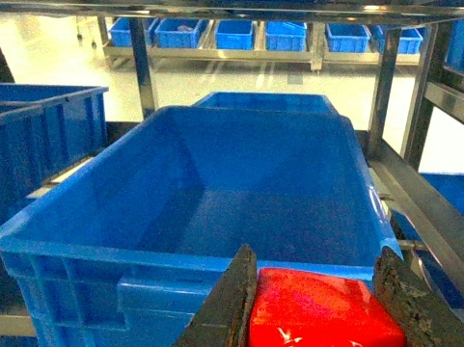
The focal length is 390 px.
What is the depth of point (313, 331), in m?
0.07
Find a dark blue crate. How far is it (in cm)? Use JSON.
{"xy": [204, 191], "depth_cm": 73.9}
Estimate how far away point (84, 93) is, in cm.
100.5
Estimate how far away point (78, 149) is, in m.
1.01
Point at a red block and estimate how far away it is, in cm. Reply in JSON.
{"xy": [322, 331], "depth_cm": 7.3}
